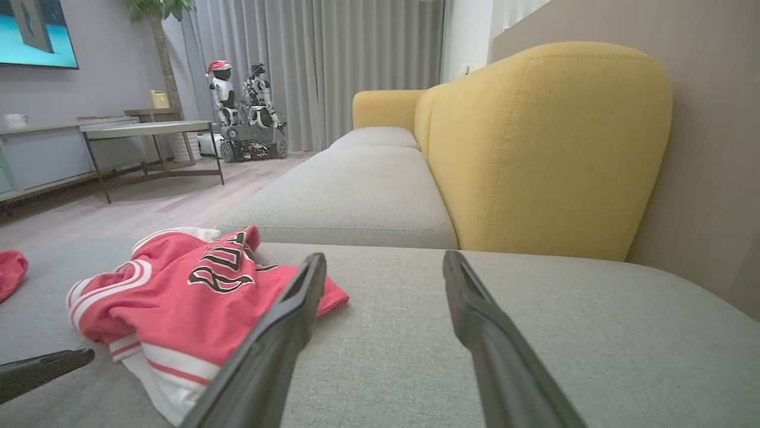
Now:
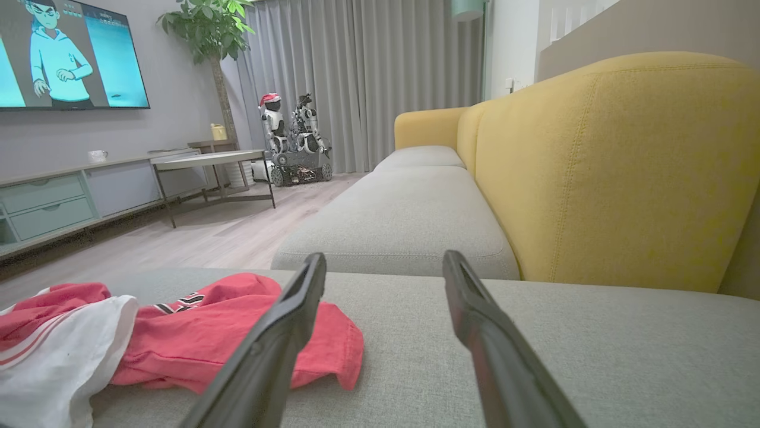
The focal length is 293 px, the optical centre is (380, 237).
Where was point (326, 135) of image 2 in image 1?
[281, 109]
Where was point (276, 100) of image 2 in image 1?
[226, 68]
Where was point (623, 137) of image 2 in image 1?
[546, 119]
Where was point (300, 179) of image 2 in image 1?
[253, 155]
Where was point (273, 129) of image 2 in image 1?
[222, 100]
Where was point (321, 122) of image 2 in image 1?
[275, 95]
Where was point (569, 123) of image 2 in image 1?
[501, 104]
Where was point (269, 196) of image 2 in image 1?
[217, 171]
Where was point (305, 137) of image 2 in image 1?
[258, 110]
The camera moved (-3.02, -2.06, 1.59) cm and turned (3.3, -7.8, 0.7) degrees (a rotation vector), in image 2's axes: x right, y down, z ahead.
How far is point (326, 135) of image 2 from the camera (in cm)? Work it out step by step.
Same point in image 1: (281, 109)
Lens distortion: small
Without the rotation = (281, 109) rotated by (-3.3, 7.8, -0.7) degrees = (324, 134)
Shift in x = 324 - 326 = -2 px, too small to triangulate
Depth by eye ≈ 376.4 cm
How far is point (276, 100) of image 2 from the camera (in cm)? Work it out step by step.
Same point in image 1: (226, 68)
Lens distortion: small
Without the rotation = (226, 68) rotated by (-3.3, 7.8, -0.7) degrees = (276, 100)
Shift in x = 276 - 276 = 0 px, too small to triangulate
Depth by eye ≈ 344.9 cm
